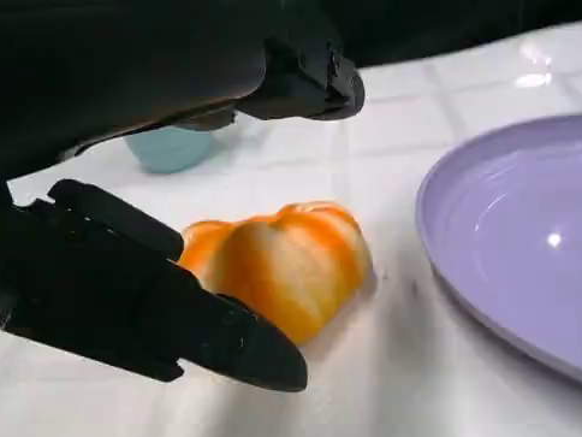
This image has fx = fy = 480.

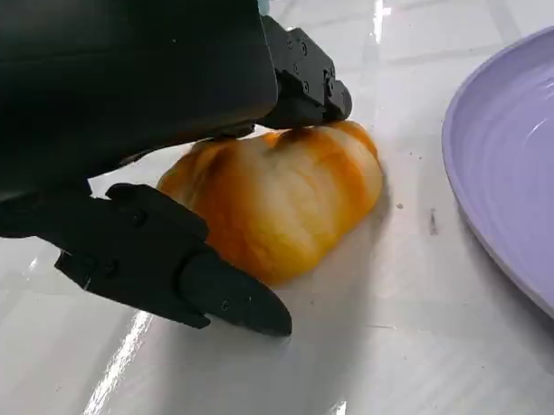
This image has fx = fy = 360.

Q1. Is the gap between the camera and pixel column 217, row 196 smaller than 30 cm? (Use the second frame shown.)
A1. Yes

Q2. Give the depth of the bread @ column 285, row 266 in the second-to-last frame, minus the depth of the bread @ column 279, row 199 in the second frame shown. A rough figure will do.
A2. 8 cm

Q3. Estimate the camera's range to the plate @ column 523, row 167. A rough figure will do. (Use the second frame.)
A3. 15 cm

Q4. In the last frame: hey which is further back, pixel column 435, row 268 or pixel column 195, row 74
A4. Pixel column 435, row 268

